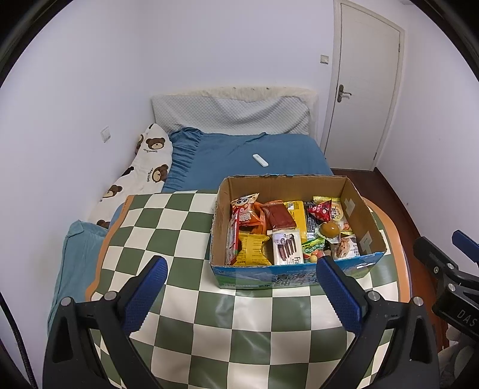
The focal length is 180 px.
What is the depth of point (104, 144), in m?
0.88
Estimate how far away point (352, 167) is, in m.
1.93
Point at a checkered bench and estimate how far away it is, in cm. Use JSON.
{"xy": [180, 239], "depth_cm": 42.4}
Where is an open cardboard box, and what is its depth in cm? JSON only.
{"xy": [295, 271], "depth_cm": 27.4}
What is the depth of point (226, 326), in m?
0.29
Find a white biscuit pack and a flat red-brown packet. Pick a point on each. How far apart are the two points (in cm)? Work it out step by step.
White biscuit pack: at (286, 247), depth ≈ 35.7 cm
Flat red-brown packet: at (280, 216), depth ≈ 40.8 cm
Difference in the image plane ≈ 6.1 cm
Depth difference = 40.8 - 35.7 = 5.1 cm
Total distance = √(difference in the image plane² + depth difference²) = √(6.1² + 5.1²) = 8.0 cm
